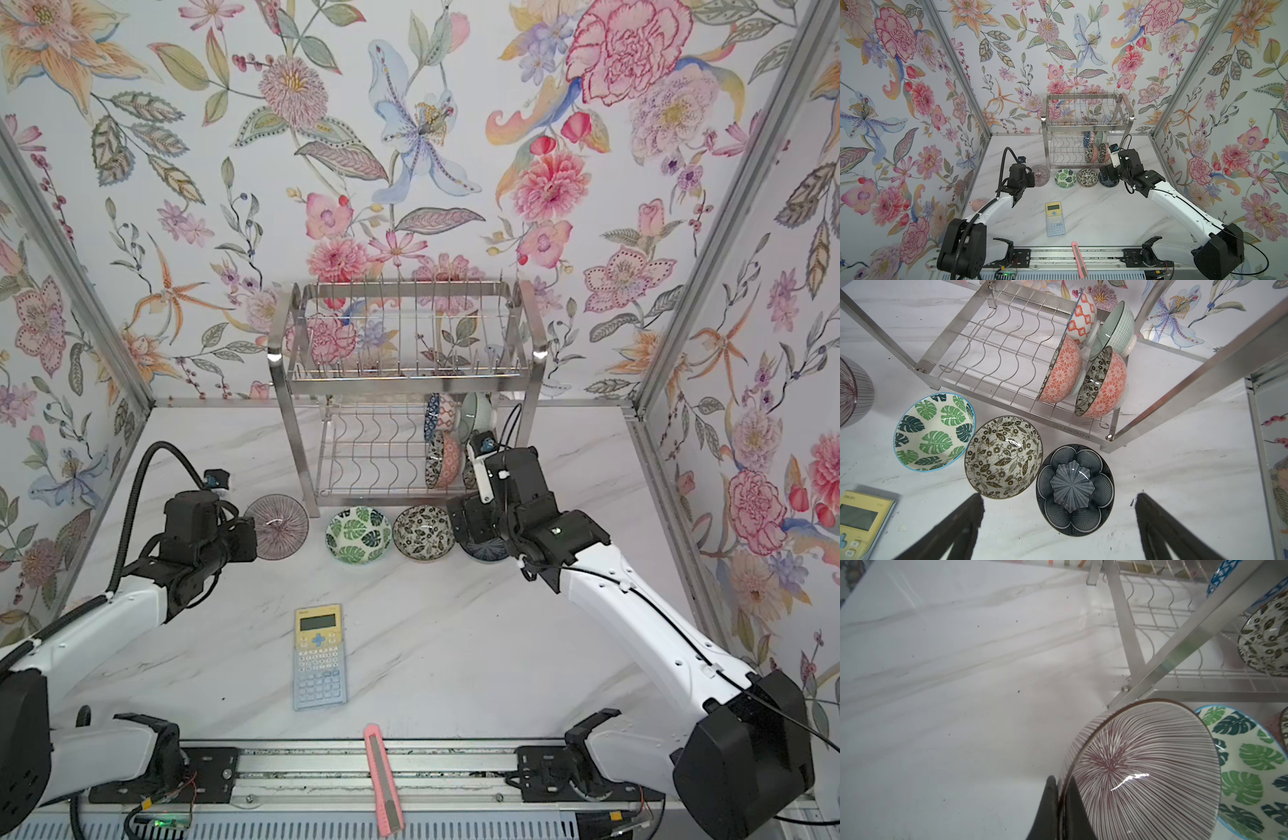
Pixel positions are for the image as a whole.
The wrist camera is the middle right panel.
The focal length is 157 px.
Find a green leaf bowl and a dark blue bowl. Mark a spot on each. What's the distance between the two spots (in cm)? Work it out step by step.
Green leaf bowl: at (934, 430), depth ≈ 29.0 cm
Dark blue bowl: at (1074, 490), depth ≈ 26.4 cm
Gap across the image ≈ 27.2 cm
Depth gap = 29.0 − 26.4 = 2.6 cm
Total distance = √(gap across the image² + depth gap²) = √(27.2² + 2.6²) = 27.3 cm
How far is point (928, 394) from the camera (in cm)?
33.1
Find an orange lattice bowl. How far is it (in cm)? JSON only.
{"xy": [1082, 321], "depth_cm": 27.4}
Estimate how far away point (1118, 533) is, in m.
0.257
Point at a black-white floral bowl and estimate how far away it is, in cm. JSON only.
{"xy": [1003, 456], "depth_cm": 28.3}
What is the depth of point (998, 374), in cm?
35.7
